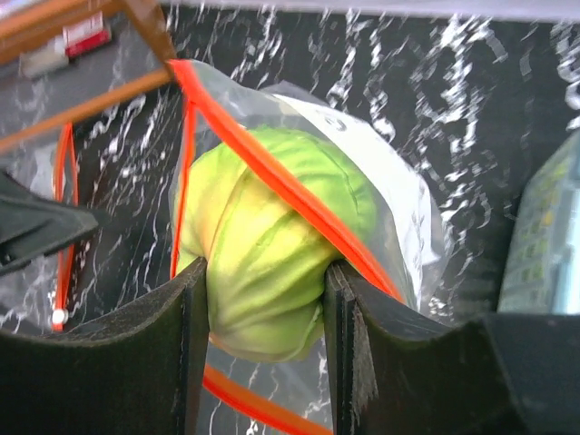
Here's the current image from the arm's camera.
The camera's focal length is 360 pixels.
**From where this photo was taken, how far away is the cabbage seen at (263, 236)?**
12.1 centimeters.

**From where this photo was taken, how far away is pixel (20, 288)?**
45.7 centimeters.

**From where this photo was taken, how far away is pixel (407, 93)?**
44.7 centimeters.

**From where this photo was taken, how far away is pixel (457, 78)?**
44.1 centimeters.

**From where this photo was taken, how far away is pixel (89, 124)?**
51.6 centimeters.

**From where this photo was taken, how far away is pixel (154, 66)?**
52.5 centimeters.

